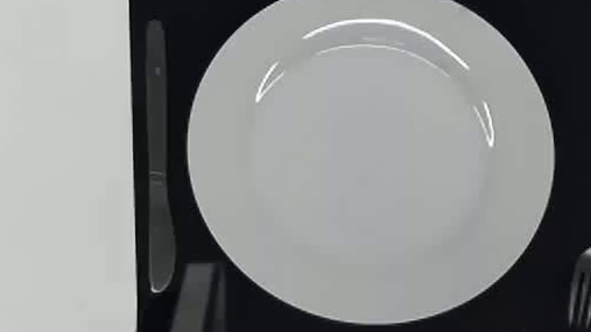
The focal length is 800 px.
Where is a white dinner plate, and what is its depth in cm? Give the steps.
Location: (372, 124)
Endpoints: (188, 152), (553, 152)
Size in pixels = 553 - 188 = 365 px
True size: about 23.7 cm
Distance = focal length * true size / size in pixels = 800 * 23.7 / 365 = 51.9 cm
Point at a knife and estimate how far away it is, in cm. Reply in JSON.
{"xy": [160, 219], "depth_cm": 59.7}
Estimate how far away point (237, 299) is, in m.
0.613
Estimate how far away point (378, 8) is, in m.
0.484
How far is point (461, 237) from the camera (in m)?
0.539
